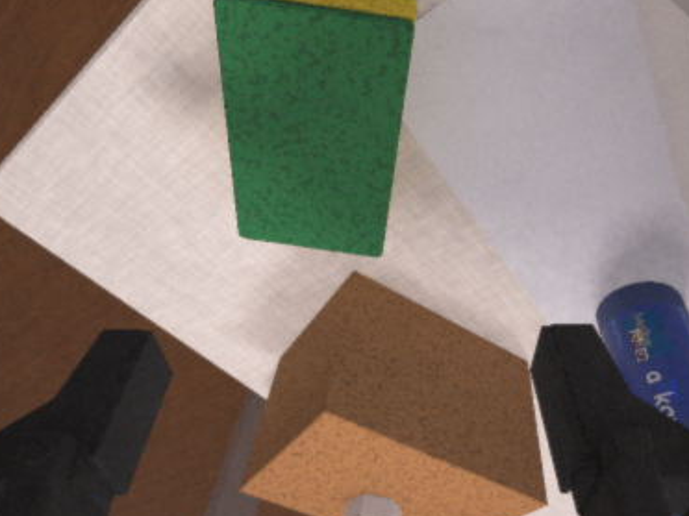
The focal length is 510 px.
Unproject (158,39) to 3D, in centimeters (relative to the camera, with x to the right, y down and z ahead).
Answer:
(-7.2, -8.6, 21.4)

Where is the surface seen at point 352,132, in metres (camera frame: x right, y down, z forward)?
(0.004, -0.046, 0.190)

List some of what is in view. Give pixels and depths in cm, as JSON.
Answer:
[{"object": "nut", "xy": [373, 515], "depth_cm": 24.7}, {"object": "sponge", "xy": [313, 108], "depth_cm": 18.6}, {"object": "box", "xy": [399, 420], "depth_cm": 22.7}]

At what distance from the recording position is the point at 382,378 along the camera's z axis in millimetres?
238

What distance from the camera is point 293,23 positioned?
0.17 metres

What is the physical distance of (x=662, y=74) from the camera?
0.17m

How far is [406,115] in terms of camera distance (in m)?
0.21

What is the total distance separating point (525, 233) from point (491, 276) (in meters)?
0.03

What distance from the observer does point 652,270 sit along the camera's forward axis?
24.5cm

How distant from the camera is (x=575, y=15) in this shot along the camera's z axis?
0.589 feet

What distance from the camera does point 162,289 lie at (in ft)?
1.02

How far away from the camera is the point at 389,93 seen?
17.8 cm
